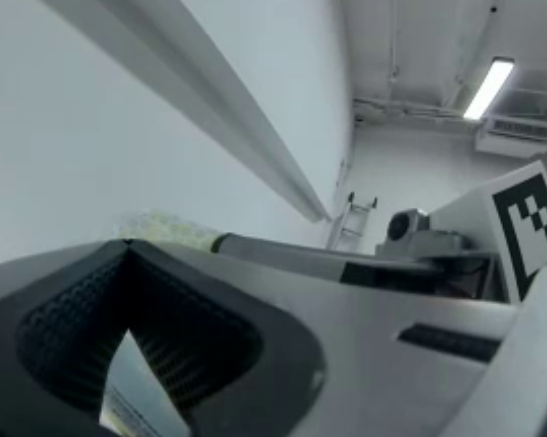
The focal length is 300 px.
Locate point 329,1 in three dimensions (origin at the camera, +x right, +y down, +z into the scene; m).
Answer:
(0.533, -1.471, 1.980)

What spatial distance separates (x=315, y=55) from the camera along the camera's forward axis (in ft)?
5.880

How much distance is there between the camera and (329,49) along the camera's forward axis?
7.193 feet

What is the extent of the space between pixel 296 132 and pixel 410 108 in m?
3.247

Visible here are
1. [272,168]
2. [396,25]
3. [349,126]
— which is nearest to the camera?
[272,168]

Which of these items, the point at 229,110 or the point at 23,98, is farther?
the point at 229,110

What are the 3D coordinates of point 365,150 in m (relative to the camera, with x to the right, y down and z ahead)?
(1.423, -0.947, 4.978)

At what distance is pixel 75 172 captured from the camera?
60.8cm

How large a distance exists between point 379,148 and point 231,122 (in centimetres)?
411.8

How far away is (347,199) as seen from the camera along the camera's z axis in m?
4.930

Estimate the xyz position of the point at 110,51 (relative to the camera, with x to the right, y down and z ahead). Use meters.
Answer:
(-0.355, -0.374, 0.563)

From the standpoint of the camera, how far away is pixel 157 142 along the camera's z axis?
851mm

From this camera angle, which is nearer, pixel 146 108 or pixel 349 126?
pixel 146 108

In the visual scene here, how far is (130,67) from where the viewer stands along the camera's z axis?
64.4 cm

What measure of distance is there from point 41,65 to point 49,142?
171mm

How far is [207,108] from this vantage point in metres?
1.062

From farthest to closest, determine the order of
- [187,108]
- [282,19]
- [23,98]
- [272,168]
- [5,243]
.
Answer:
[272,168] > [282,19] > [187,108] > [5,243] > [23,98]

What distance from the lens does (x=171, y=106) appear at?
856mm

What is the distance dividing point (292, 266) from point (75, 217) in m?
0.684

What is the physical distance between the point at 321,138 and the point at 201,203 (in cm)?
146.4

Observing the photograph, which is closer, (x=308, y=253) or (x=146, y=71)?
(x=308, y=253)

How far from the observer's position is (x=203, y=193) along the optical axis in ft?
4.051

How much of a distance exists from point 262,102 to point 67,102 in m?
0.752
